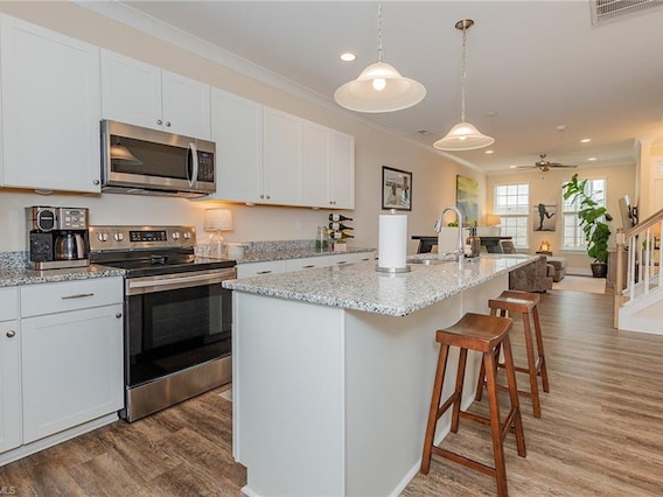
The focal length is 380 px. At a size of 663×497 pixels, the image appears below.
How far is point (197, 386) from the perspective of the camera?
8.78 feet

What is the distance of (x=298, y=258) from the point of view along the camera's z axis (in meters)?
3.53

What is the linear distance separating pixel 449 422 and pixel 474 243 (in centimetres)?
134

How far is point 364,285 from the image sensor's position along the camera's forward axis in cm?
162

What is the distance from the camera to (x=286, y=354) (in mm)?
1556

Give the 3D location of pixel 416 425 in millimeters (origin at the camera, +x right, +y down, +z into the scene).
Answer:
(415, 865, 1863)

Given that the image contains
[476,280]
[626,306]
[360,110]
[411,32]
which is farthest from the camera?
[626,306]

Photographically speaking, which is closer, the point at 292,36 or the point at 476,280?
the point at 476,280

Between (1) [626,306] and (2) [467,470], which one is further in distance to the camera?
(1) [626,306]

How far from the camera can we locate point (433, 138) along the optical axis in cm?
621

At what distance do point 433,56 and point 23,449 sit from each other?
12.8 feet

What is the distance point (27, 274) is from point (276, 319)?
1467 mm

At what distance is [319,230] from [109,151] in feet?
8.29

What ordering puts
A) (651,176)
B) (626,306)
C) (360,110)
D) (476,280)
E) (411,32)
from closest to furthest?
(476,280), (360,110), (411,32), (626,306), (651,176)

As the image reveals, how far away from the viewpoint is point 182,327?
258 centimetres

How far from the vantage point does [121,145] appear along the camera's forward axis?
2506 mm

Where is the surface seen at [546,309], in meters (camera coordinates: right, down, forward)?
(3.00, 0.85, 5.27)

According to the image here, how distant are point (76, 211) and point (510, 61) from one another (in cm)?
362

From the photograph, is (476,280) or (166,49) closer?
(476,280)

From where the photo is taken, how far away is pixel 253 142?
11.2 ft

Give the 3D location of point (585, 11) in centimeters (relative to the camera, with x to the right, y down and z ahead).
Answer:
(177, -166, 263)

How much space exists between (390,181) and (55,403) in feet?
15.6

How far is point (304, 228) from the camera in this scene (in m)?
4.41
